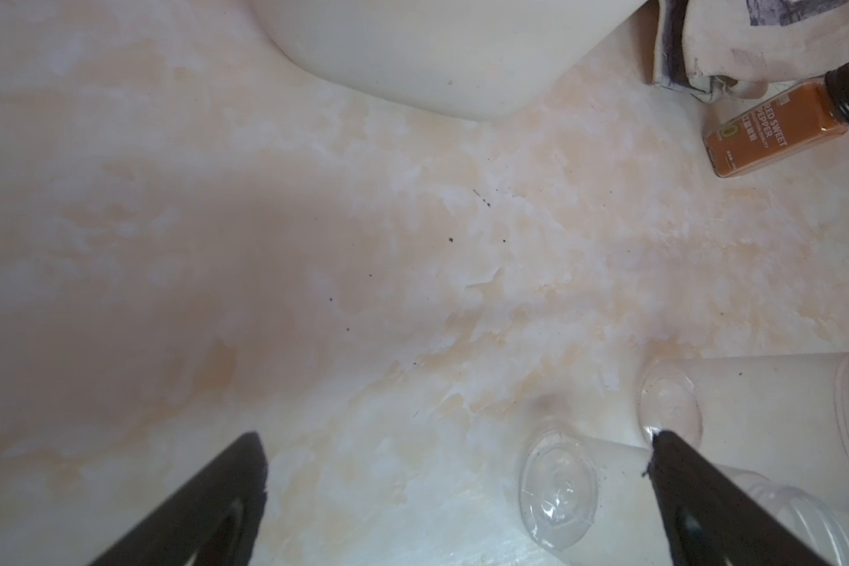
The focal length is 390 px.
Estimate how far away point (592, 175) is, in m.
0.29
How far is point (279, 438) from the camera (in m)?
0.17
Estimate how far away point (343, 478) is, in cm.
17.4
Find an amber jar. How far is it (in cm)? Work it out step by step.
Location: (825, 105)
Edges: (780, 93), (802, 148)
Span in pixels = sqrt((802 - 780)**2 + (148 - 93)**2) = 59 px
Actual span ~ 4.3 cm
Distance from the camera = focal length * actual span / span in pixels = 390 * 4.3 / 59 = 28.4 cm
